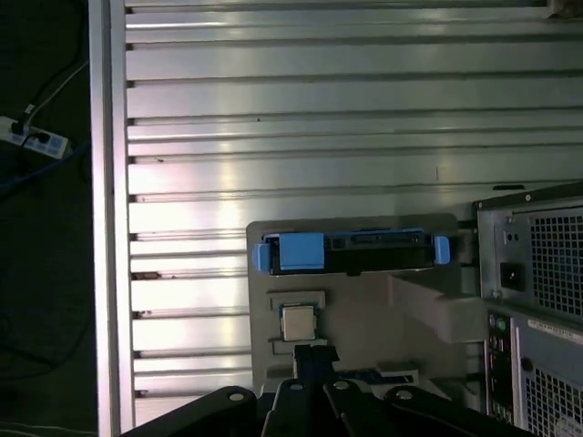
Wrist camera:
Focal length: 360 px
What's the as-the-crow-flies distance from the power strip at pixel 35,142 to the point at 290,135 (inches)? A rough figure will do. 46 inches
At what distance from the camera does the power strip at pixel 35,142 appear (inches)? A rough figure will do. 46 inches
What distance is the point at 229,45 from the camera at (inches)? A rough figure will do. 15 inches
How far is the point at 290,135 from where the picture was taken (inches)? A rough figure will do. 15 inches
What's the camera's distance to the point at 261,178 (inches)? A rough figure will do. 15 inches
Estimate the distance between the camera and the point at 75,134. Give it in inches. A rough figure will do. 47 inches
